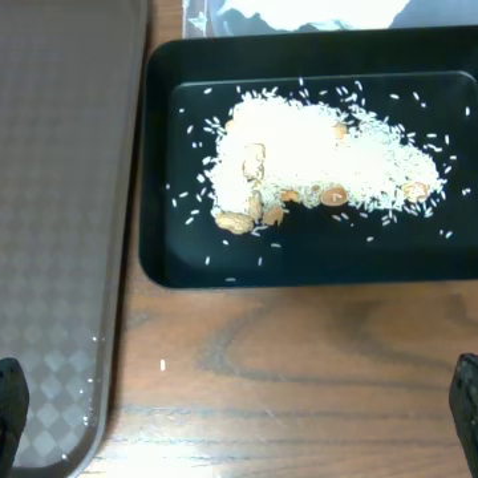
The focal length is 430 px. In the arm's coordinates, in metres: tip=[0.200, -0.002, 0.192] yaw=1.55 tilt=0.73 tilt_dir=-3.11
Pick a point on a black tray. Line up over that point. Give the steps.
Black tray: pixel (456, 65)
Spot straight below the gripper: (243, 380)
Gap right in the image ≈ 0.168 m
Gap up in the image ≈ 0.236 m
Image right, in the arm's axes = (cos(yaw), sin(yaw)) = (cos(1.55), sin(1.55)) = (0.021, 1.000)
Image up, in the arm's axes = (-sin(yaw), cos(yaw)) = (-1.000, 0.021)
Move = gap right × image right + gap up × image up = 0.168 × (0.021, 1.000) + 0.236 × (-1.000, 0.021) = (-0.232, 0.173) m
Target = tip + move = (0.200, -0.002) + (-0.232, 0.173) = (-0.032, 0.171) m
Distance to move = √((-0.232)² + 0.173²) = 0.289 m
Already lined up (within 0.02 m)? 0.289 ≥ 0.02, so no
